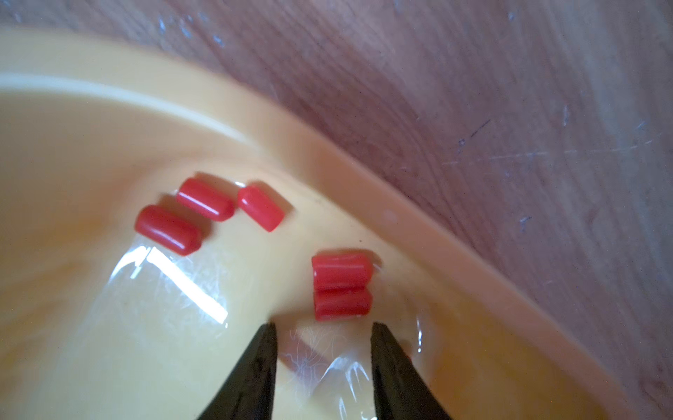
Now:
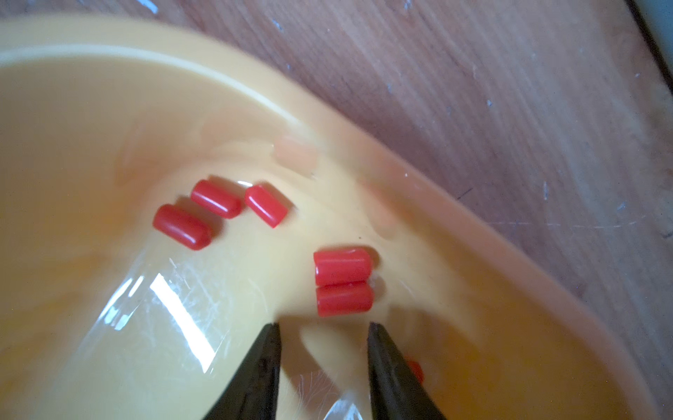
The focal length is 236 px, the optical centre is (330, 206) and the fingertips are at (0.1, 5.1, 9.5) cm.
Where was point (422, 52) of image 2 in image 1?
out of view
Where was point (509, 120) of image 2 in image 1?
[532, 35]
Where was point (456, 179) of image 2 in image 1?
[472, 110]
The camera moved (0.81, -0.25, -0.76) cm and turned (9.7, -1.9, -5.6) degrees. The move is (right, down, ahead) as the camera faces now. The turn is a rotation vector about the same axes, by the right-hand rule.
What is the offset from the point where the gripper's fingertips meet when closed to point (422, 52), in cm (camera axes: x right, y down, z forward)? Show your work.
Same point in image 1: out of view, so can't triangulate
Estimated depth ≈ 11.0 cm
Right of the camera ≈ 4.3 cm
Down from the camera ≈ -6.7 cm
From the fingertips = (right, down, depth) - fingertips = (4.3, -6.7, 11.0) - (0.1, 5.1, 9.5) = (4.2, -11.8, 1.5) cm
Between the fingers? no
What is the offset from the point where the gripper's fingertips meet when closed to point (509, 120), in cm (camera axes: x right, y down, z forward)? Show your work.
Same point in image 1: (532, 35)
Lens distortion: small
Corrected for the turn = (532, 35) rotated by (-9.7, 1.9, 5.6) degrees = (539, 105)
Shift in x = 539 - 509 = 30 px
Pixels from centre = 539 - 330 = 209 px
Depth = (focal length · move right - pixels from centre · move ahead) / shift = (236 · 0.81 - 209 · (-0.76)) / 30 = (191.16 - (-158.84)) / 30 = 350 / 30 = 11.7 cm
Right of the camera ≈ 8.9 cm
Down from the camera ≈ -4.0 cm
From the fingertips = (right, down, depth) - fingertips = (8.9, -4.0, 11.7) - (0.1, 5.1, 9.5) = (8.8, -9.1, 2.2) cm
Between the fingers? no
